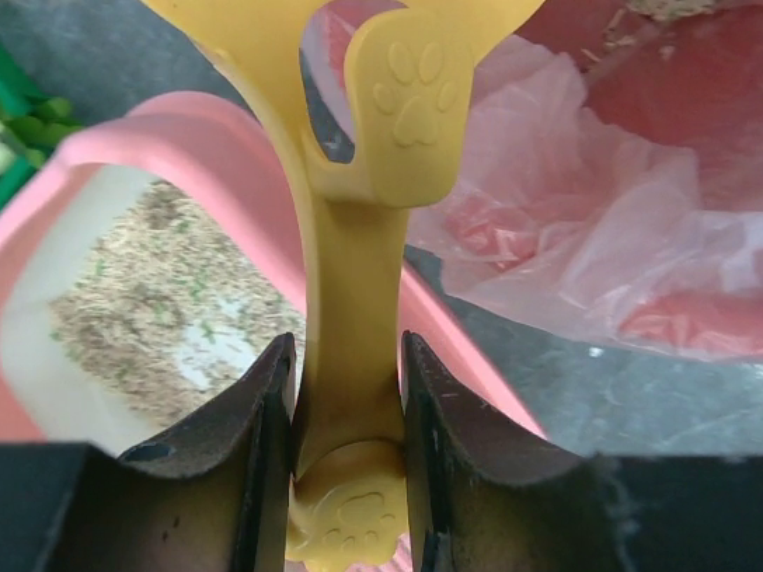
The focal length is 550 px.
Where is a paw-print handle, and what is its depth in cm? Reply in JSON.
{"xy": [408, 66], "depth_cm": 8.6}
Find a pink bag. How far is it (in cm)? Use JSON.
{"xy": [620, 210], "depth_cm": 14.6}
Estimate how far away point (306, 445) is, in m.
0.126
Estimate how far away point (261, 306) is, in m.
0.411
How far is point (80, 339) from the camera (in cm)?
42.5
